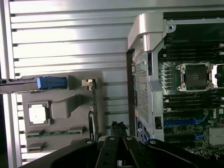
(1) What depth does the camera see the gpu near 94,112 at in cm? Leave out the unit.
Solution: 30
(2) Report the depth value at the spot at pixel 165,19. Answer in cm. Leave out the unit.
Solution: 21
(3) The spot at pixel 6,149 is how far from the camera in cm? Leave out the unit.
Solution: 39
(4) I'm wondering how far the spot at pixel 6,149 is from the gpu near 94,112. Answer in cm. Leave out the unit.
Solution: 31
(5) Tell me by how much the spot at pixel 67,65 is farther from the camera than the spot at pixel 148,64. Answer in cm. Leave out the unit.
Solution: 15
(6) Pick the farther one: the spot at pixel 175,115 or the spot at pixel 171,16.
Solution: spot at pixel 175,115
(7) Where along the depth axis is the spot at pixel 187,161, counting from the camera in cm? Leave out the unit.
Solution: 8
